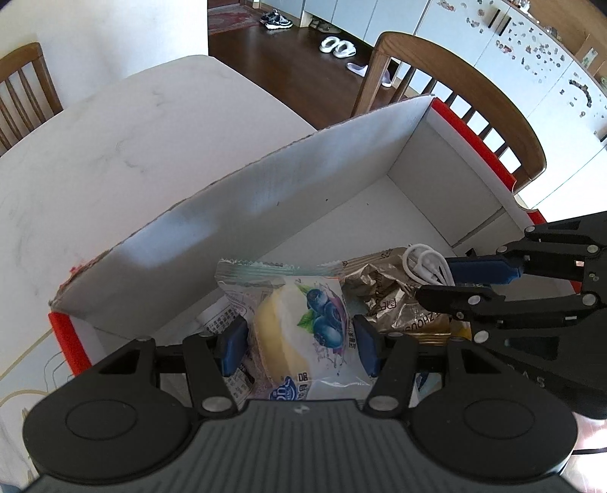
Prompt: Range to the surface at (202, 342)?
Response: 97 mm.

Prompt: Would you say the surface at (287, 28) is behind the surface at (296, 429), depth-wise, from the camera's view? Write 1 for yes and 0 for no.
Response: 1

Prompt: Can you tell me whether the surface at (360, 446) or the surface at (129, 360) is closer to the camera?
Response: The surface at (360, 446).

Prompt: For this image, determine the depth of the surface at (307, 197).
Response: 190 mm.

Prompt: Can you tell how far the surface at (448, 160) is from the camera?
Response: 203 mm.

